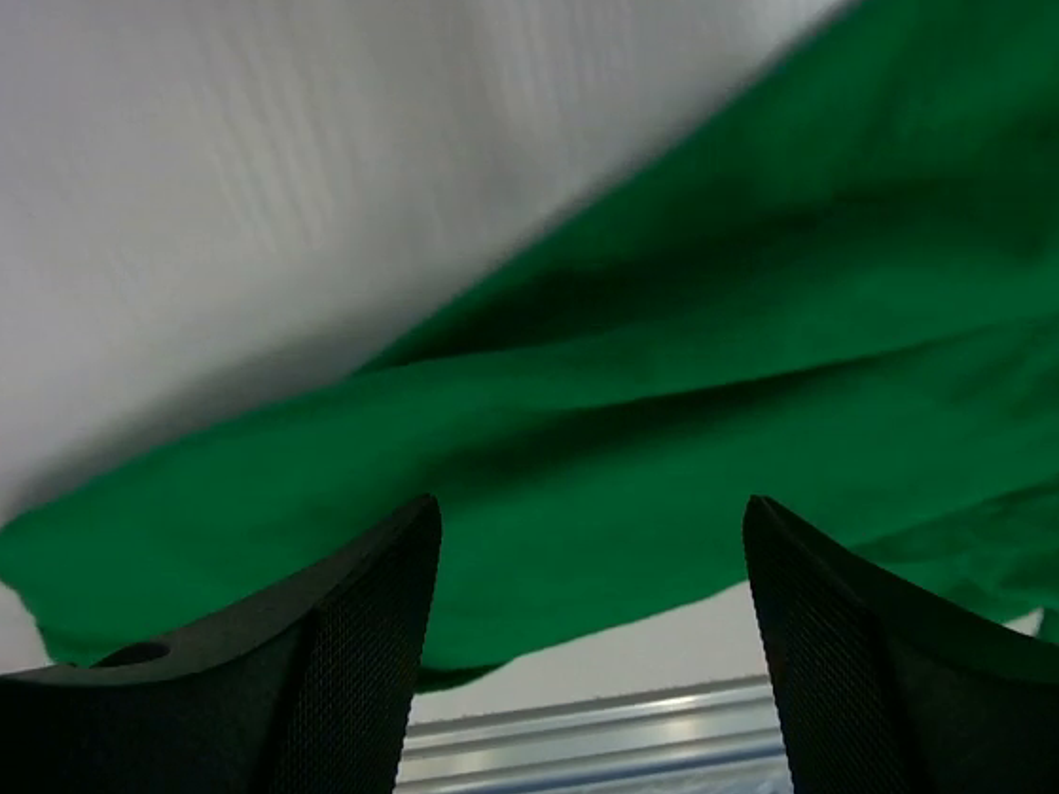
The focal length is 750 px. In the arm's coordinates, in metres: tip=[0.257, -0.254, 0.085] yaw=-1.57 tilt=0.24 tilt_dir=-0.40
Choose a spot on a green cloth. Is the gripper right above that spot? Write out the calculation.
Green cloth: pixel (900, 302)
Spot straight below the gripper: (573, 384)
Error right in the picture ≈ 0.081 m
Error up in the picture ≈ 0.017 m
Picture right, in the arm's axes = (cos(yaw), sin(yaw)) = (cos(-1.57), sin(-1.57)) = (0.001, -1.000)
Picture up, in the arm's axes = (-sin(yaw), cos(yaw)) = (1.000, 0.001)
Move = error right · picture right + error up · picture up = 0.081 · (0.001, -1.000) + 0.017 · (1.000, 0.001) = (0.017, -0.081) m
Goal = tip + move = (0.257, -0.254) + (0.017, -0.081) = (0.274, -0.335) m
Distance to move = √(0.017² + (-0.081)²) = 0.083 m
Lined up (within 0.02 m)? 0.083 ≥ 0.02, so no
